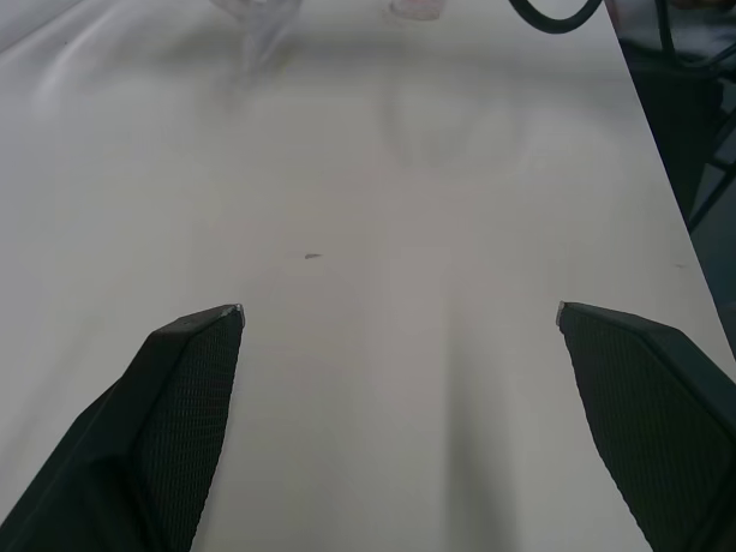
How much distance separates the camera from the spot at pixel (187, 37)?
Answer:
Roughly 30.8 centimeters
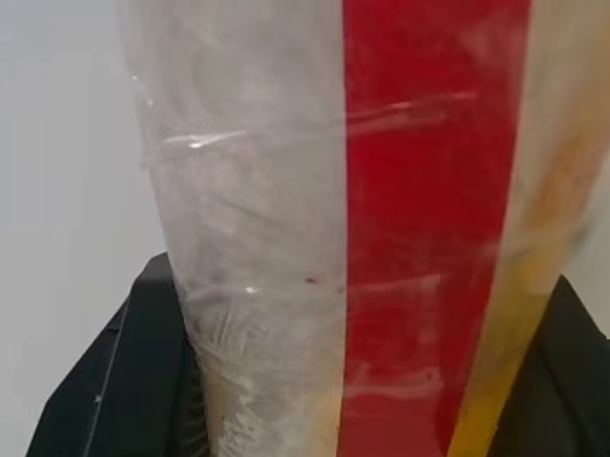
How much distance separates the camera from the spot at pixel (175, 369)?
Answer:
Roughly 6.4 centimeters
